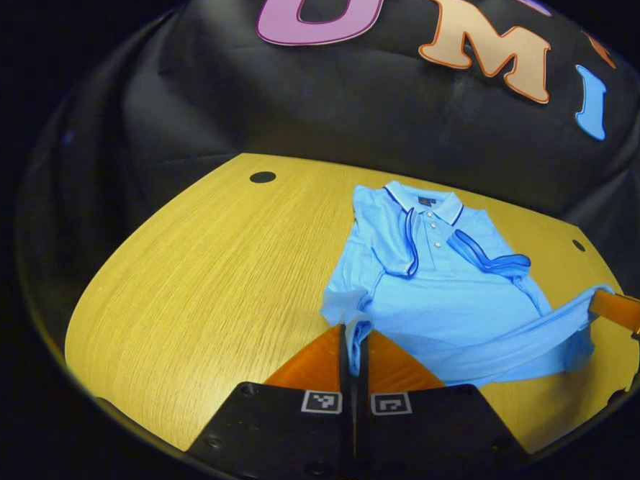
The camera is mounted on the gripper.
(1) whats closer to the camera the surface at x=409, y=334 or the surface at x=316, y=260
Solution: The surface at x=409, y=334 is the nearer one.
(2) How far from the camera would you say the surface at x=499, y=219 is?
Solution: I'd estimate 36.9 centimetres.
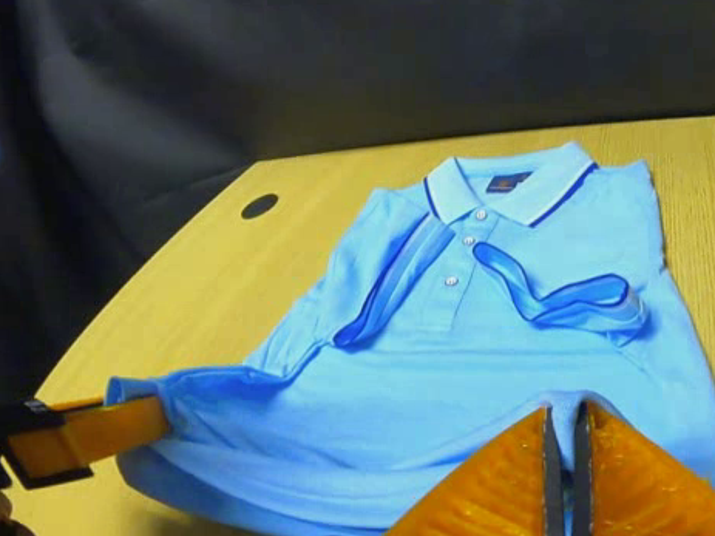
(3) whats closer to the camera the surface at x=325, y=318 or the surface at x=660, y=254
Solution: The surface at x=660, y=254 is the nearer one.
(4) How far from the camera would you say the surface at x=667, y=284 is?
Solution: I'd estimate 26.5 centimetres.
